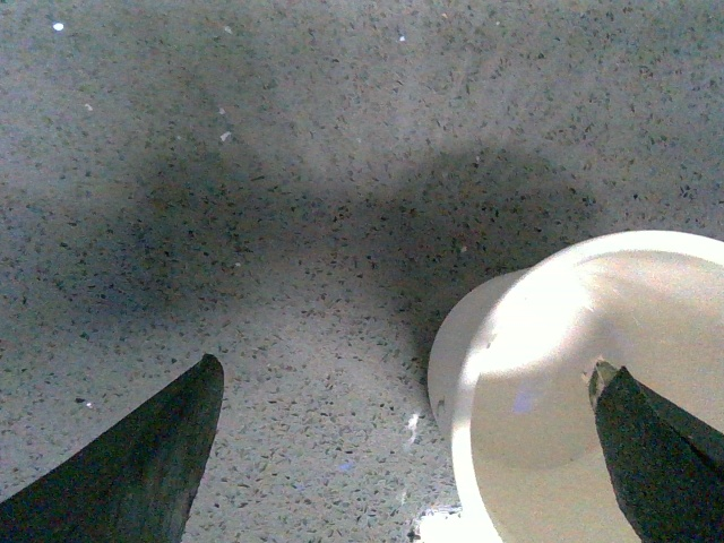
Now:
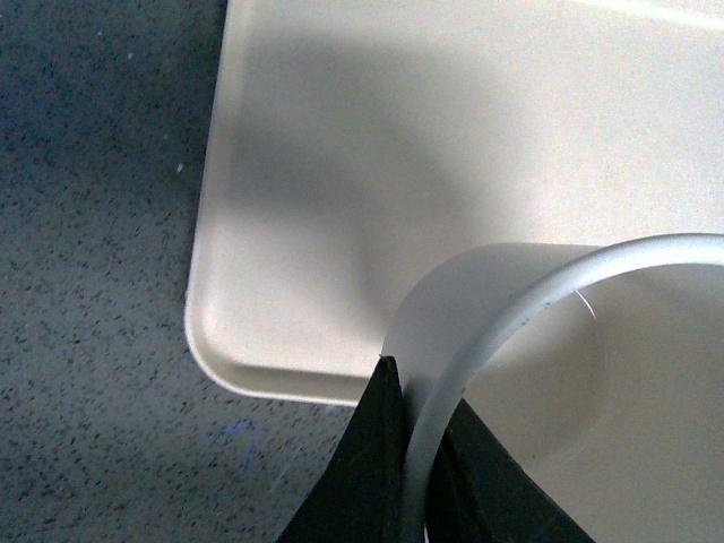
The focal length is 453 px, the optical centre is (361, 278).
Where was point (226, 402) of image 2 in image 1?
out of view
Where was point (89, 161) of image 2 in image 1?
out of view
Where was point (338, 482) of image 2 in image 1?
on the gripper
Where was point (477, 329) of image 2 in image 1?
moved
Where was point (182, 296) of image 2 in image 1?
out of view
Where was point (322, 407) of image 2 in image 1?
out of view
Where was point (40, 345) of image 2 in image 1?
out of view
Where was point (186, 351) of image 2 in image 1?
out of view
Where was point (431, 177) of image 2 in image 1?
out of view
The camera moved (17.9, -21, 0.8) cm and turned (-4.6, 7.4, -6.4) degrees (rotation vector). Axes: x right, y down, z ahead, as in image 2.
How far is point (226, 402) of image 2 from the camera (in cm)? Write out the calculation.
In image 1: out of view, so can't triangulate
Estimated depth: about 19.6 cm
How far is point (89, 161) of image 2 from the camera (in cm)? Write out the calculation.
In image 1: out of view, so can't triangulate
Estimated depth: about 19.4 cm
